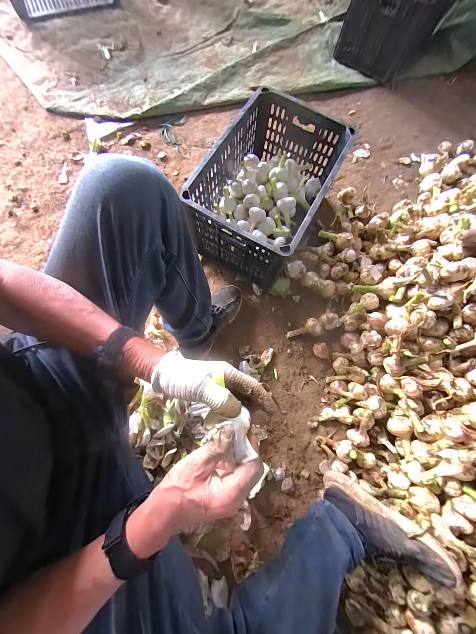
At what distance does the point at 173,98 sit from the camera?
0.890 metres

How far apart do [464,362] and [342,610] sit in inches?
25.29

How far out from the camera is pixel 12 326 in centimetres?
29.0

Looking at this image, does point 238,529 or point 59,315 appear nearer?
point 59,315

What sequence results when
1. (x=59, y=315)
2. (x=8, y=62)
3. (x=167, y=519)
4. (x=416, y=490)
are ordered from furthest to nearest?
(x=8, y=62) > (x=416, y=490) > (x=59, y=315) > (x=167, y=519)

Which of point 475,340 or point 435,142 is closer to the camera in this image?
point 475,340

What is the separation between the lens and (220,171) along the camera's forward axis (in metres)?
0.644

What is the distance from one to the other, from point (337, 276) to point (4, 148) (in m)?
1.253

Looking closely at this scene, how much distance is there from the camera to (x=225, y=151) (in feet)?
2.039

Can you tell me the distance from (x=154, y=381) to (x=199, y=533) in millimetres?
528

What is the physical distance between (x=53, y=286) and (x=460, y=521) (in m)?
0.880

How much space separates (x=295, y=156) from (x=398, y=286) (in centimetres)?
52.7

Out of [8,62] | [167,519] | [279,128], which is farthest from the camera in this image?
[8,62]

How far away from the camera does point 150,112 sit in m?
0.883

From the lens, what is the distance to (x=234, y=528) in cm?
58.1

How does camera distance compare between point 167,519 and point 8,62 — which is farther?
point 8,62

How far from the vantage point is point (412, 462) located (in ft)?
1.851

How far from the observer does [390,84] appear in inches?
40.55

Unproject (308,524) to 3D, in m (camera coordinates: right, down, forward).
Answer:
(0.153, 0.451, 0.502)

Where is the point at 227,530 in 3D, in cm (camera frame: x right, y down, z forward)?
(-2.7, 53.2, 57.5)

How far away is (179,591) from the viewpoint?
0.310 m

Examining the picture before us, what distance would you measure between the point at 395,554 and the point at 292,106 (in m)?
1.105

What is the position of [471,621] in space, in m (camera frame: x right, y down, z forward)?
(0.469, 0.611, 0.463)
